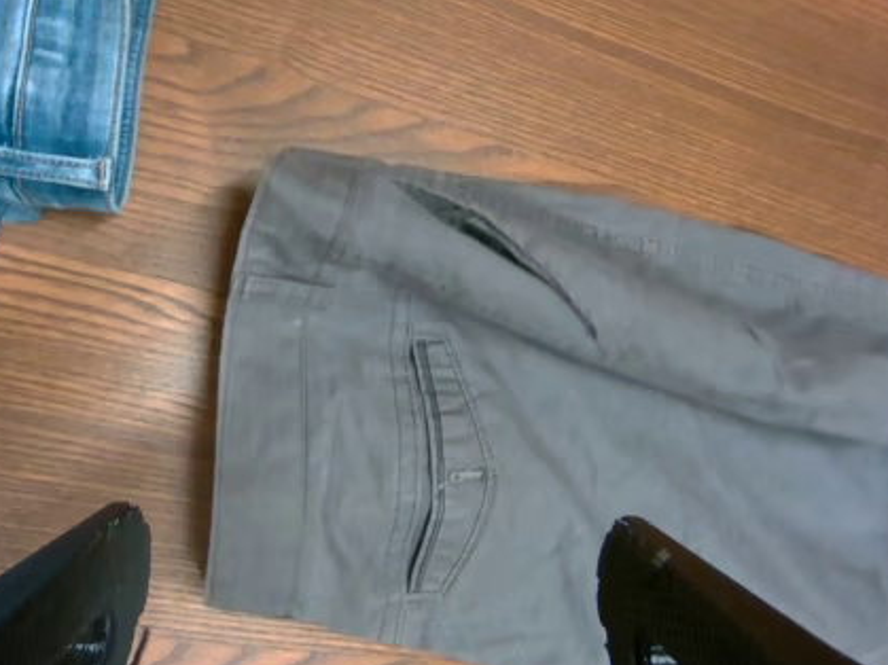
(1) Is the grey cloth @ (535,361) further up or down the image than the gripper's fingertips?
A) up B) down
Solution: A
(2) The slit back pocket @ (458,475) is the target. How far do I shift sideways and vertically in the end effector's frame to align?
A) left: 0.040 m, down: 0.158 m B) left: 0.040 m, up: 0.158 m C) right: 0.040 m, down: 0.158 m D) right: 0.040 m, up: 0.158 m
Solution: C
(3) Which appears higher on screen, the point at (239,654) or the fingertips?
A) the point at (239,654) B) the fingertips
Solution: B
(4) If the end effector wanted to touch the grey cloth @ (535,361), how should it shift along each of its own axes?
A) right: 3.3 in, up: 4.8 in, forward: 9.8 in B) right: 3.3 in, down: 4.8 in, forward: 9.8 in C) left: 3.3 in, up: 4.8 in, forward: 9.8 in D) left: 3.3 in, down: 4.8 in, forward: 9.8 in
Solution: B
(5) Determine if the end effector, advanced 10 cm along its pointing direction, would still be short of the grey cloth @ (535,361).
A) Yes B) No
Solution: A
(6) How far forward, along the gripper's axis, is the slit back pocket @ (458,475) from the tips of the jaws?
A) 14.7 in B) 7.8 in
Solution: B
